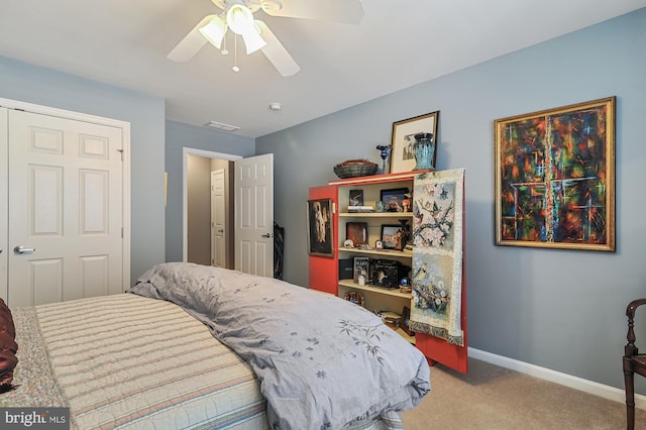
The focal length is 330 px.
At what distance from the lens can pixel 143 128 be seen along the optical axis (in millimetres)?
3344

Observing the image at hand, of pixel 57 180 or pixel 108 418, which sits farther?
pixel 57 180

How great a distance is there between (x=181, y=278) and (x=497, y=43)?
8.96ft

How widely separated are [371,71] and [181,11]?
1.52 m

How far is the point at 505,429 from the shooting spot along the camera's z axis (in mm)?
1874

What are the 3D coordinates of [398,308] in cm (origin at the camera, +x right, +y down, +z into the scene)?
(75, 93, 331)

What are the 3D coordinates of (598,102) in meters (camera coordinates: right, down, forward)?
(1.82, -0.74, 2.21)

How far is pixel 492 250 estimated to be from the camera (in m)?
2.72

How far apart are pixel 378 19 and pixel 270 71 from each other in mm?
1084

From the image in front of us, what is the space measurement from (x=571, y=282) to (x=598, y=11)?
5.77 feet

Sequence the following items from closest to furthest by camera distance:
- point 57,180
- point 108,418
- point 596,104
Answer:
point 108,418, point 596,104, point 57,180

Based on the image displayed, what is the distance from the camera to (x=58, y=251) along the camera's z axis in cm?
288

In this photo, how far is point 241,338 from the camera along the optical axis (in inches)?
51.9

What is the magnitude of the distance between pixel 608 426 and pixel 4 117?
4.64 metres

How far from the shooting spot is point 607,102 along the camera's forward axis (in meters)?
2.17

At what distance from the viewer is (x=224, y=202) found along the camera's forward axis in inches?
221

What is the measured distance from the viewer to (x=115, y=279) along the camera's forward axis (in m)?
3.17

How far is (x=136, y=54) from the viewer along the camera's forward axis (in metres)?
2.56

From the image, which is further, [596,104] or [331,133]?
[331,133]

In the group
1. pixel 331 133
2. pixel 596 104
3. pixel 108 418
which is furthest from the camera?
pixel 331 133

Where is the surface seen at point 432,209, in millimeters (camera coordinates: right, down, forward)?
(843, -43, 2568)

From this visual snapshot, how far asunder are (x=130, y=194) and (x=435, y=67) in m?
3.04

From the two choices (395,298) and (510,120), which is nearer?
(510,120)
